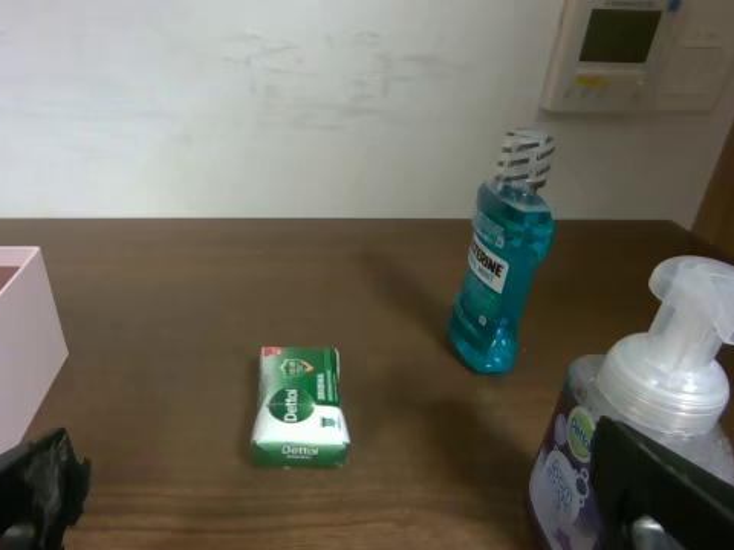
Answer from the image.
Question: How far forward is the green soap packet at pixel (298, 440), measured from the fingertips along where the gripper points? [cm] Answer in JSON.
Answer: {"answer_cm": 14.7}

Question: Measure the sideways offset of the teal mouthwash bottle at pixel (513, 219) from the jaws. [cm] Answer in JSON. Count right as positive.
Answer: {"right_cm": 13.0}

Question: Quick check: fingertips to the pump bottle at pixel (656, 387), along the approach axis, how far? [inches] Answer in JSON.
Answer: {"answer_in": 3.4}

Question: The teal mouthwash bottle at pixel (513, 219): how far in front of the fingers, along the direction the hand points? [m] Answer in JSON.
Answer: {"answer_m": 0.243}

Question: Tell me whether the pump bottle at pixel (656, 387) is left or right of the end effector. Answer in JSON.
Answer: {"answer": "right"}

